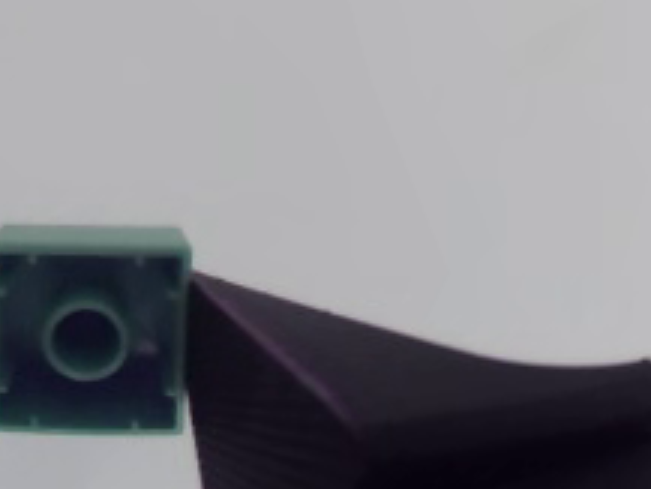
how far away is the green brick located at (85, 325) from the camera in this shot
Answer:
3.8 inches
how far away is point (100, 418) from the camera in this shot
Answer:
4.0 inches
how far away is point (61, 484) from the camera in this shot
Answer:
7.6 inches
how far away is point (442, 271) from the camera in this shot
Answer:
9.6 inches
